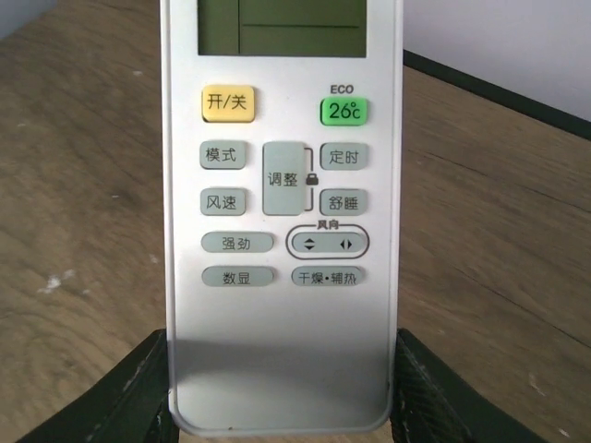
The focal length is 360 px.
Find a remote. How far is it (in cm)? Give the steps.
Location: (282, 89)
Opposite edges: (164, 218), (398, 218)
Size in the image = 398 − 164 = 234 px
Real size ≈ 5.3 cm
Depth = focal length × real size ÷ size in the image = 360 × 5.3 ÷ 234 = 8.2 cm
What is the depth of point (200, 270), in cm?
8.1
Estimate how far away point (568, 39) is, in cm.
30.2
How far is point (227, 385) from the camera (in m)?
0.082
